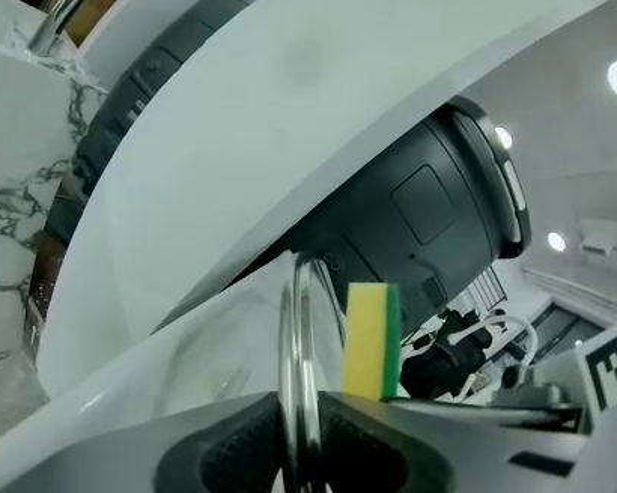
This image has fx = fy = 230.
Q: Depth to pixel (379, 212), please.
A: 20.0 inches
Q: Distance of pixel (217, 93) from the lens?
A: 8.4 inches
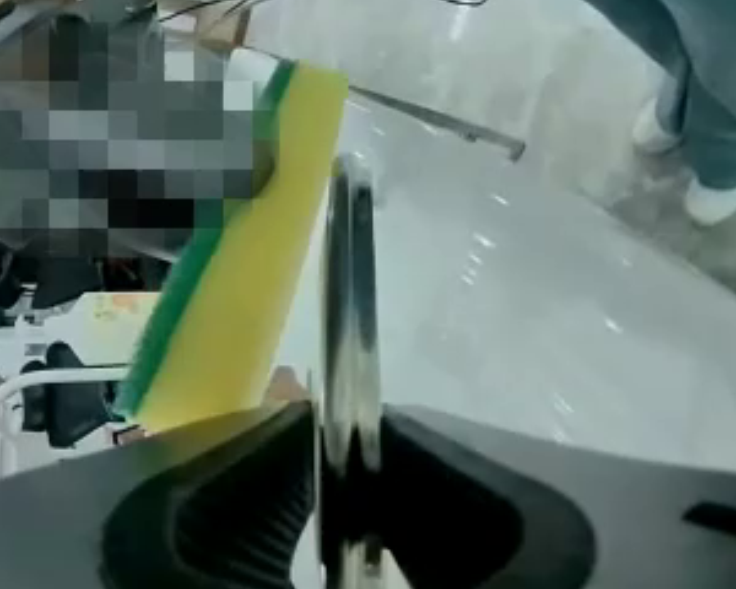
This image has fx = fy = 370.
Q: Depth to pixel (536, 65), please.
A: 32.0 inches
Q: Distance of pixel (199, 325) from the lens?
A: 3.5 inches
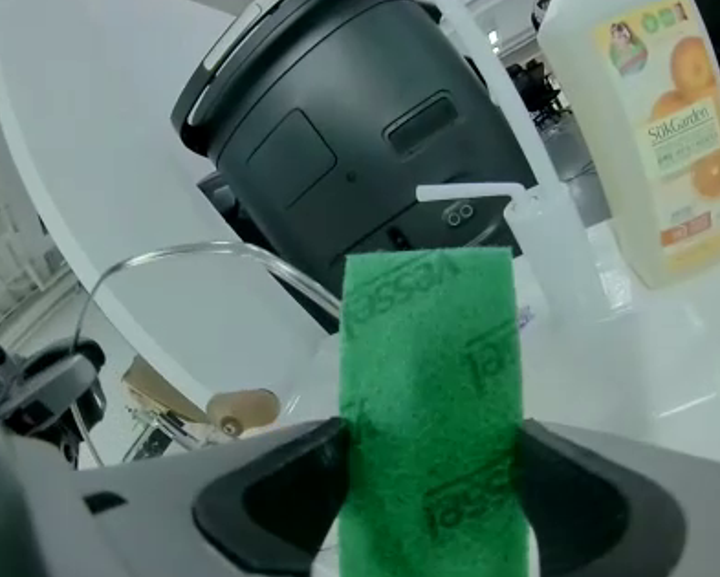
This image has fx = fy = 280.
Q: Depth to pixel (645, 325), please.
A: 5.7 inches
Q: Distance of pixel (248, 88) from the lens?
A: 16.9 inches
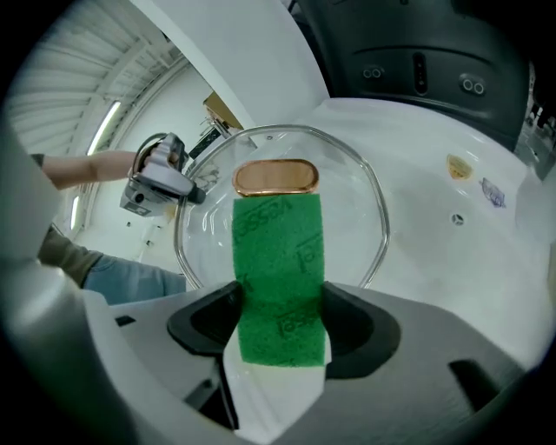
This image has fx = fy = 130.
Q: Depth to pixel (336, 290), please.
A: 2.7 inches
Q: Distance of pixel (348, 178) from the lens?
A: 8.5 inches
